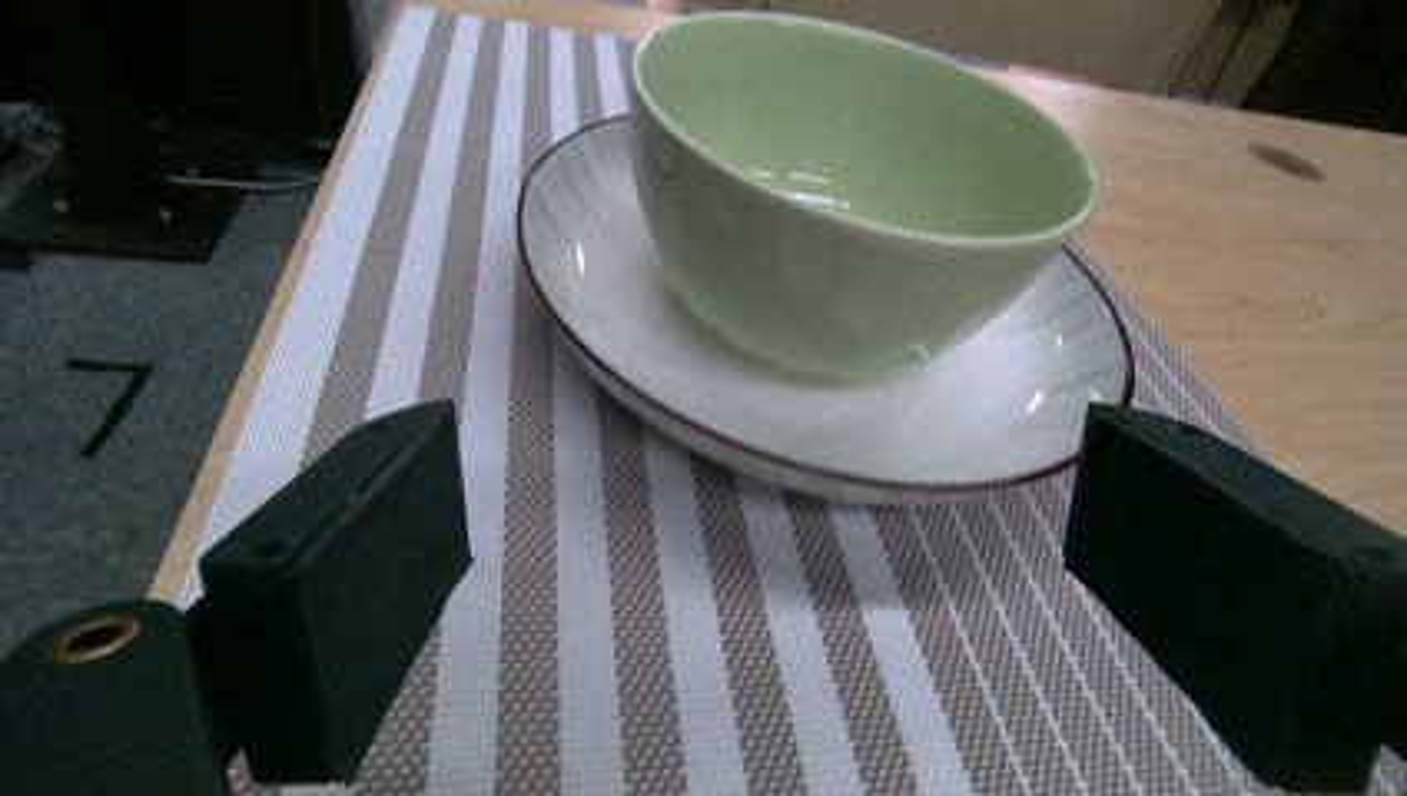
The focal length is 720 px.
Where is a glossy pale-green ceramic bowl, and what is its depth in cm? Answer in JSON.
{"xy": [867, 194], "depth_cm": 24.2}
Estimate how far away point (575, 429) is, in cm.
18.5
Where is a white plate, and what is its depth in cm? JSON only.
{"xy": [960, 426], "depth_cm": 20.6}
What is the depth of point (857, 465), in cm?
18.3
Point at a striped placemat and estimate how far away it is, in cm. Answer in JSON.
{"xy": [715, 635], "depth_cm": 15.3}
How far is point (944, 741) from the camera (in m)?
0.146
